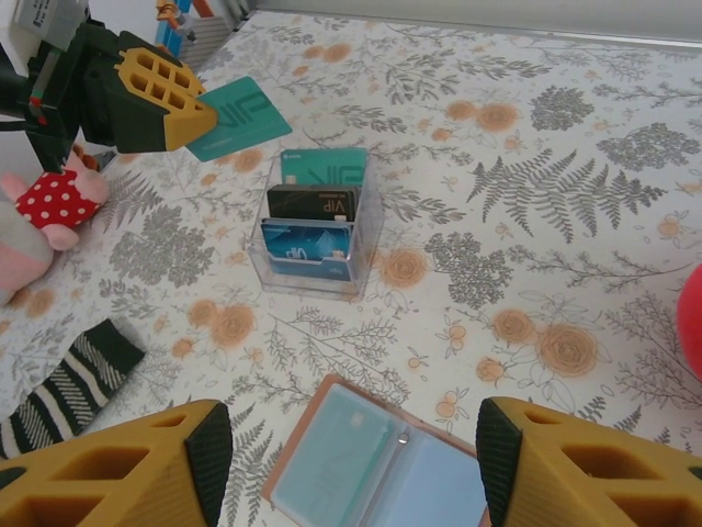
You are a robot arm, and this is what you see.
Check the wrist cam and decide if the hand goes up or down to aim at the teal card. Format: JSON
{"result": "up"}
Is the teal card positioned to the left or right of the gripper in this frame? Format: JSON
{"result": "left"}
